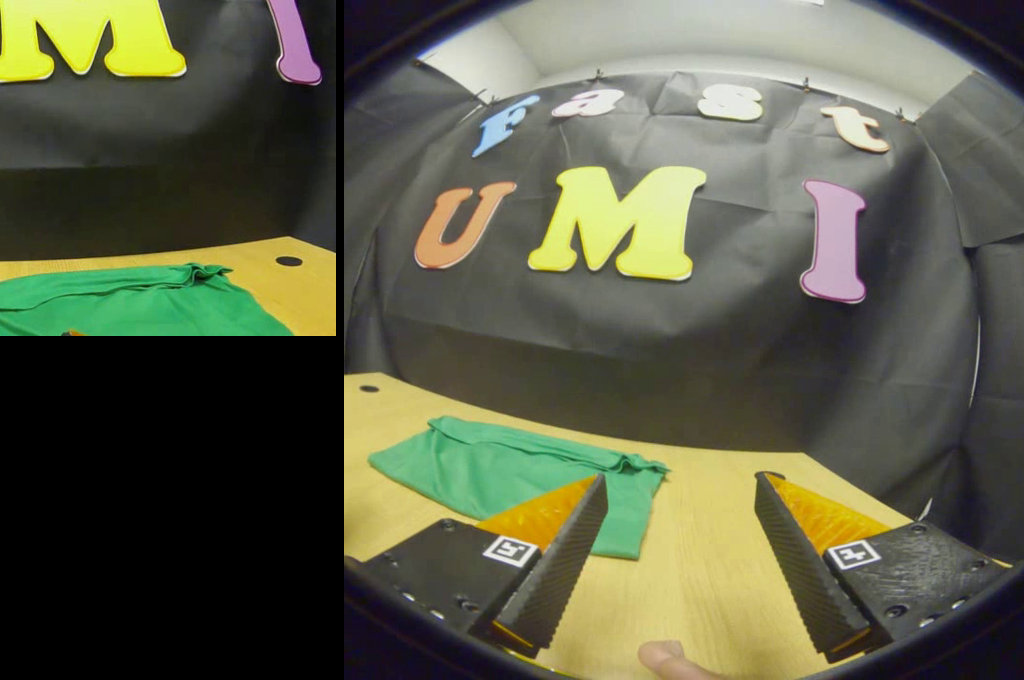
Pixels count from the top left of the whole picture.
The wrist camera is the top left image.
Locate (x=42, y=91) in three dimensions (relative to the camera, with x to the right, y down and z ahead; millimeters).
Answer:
(-183, -136, 453)

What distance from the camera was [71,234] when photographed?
47.8 centimetres

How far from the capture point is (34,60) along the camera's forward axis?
1.470ft

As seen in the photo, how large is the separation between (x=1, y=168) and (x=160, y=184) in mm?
257

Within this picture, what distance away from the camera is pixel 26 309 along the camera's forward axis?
0.298m

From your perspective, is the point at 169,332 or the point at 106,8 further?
the point at 106,8

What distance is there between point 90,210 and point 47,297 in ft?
0.601

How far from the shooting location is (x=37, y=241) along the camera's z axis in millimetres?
457

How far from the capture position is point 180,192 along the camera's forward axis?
552 millimetres

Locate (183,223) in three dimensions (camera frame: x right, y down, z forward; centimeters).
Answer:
(3.2, 10.5, 56.2)

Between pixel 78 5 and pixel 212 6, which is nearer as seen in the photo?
pixel 78 5

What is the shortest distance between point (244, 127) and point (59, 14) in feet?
1.296

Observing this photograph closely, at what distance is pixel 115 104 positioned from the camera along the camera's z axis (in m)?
0.497

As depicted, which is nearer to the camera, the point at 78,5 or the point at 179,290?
the point at 179,290

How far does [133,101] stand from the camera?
1.671ft

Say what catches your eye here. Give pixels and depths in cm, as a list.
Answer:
- folded green cloth shirt [118,319]: 31.1 cm

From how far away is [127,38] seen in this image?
0.511 meters

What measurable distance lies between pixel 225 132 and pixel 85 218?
1.006ft
